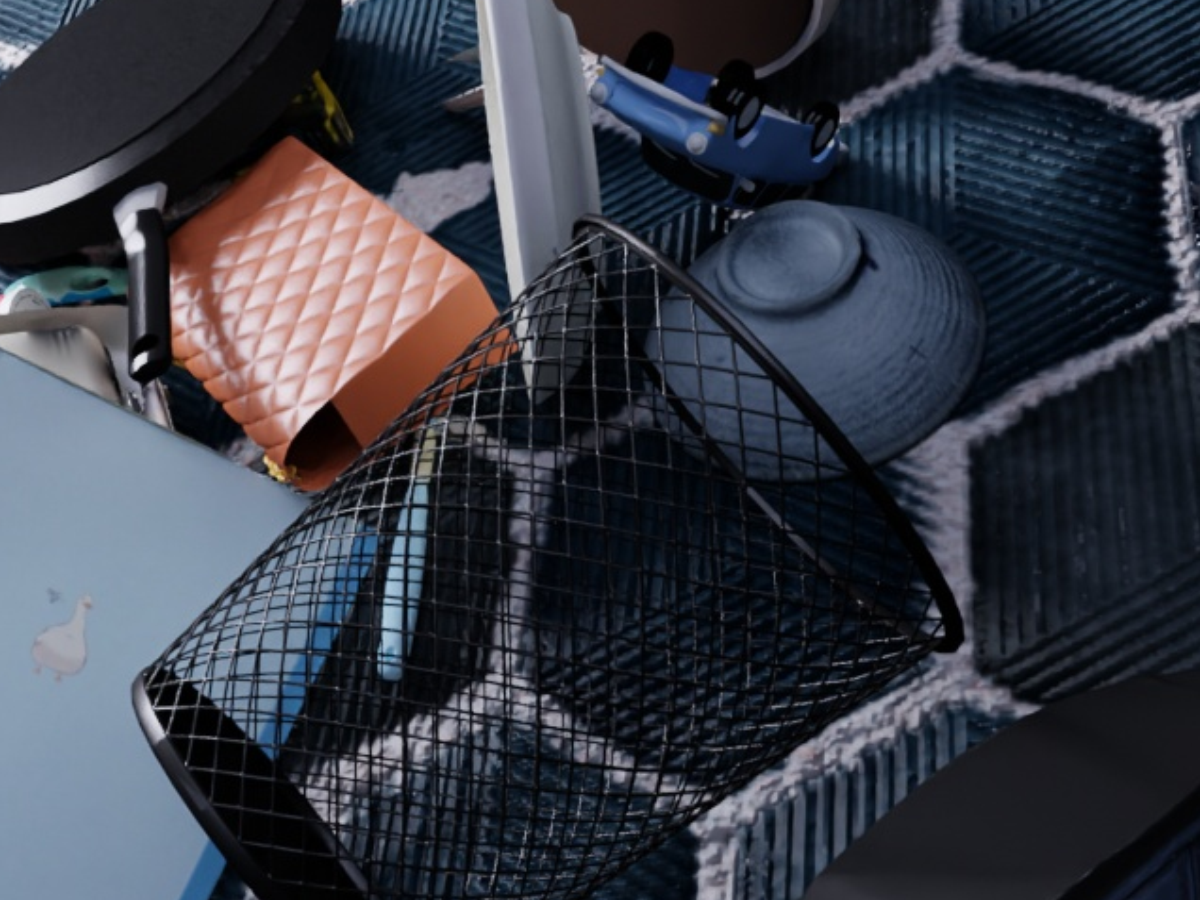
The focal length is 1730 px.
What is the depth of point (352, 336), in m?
0.719
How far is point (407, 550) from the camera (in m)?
0.699
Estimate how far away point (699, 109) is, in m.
0.663
